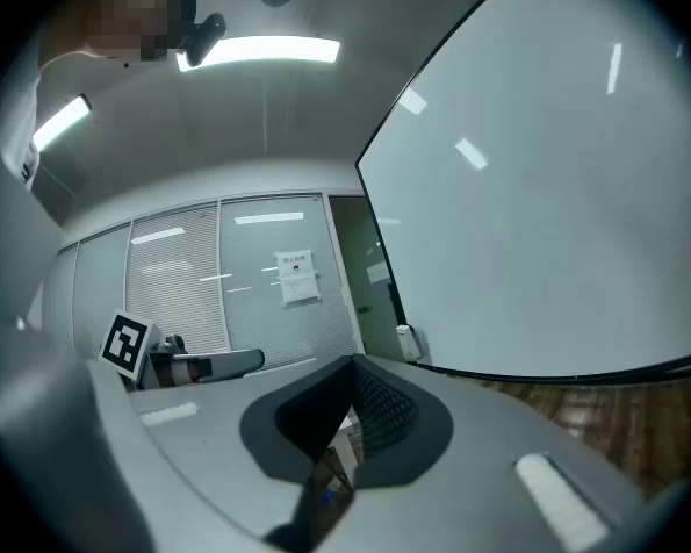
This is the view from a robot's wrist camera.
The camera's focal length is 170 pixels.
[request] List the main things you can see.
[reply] Gripper jaws, black-and-white square marker, glass partitions, blinds, posted paper, large pale board, ceiling lights
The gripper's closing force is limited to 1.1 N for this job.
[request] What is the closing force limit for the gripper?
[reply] 1.1 N
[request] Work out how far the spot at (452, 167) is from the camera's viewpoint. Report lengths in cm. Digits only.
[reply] 34.4
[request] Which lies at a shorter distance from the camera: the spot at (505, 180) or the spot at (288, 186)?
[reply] spot at (505, 180)
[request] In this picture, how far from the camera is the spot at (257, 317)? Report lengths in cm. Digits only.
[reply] 135.3
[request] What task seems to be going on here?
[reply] Someone seems to be handling or setting up a gripper, but the exact task isn't clear.
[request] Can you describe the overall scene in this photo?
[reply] A wide-angle camera looks out over a gripper with dark, textured jaws in an indoor room. Behind it are glass partitions with blinds, a large pale board or screen on the right, and bright ceiling lights. Part of a person shows at the upper left, with the face blurred out.
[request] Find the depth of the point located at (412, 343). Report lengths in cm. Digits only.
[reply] 50.0
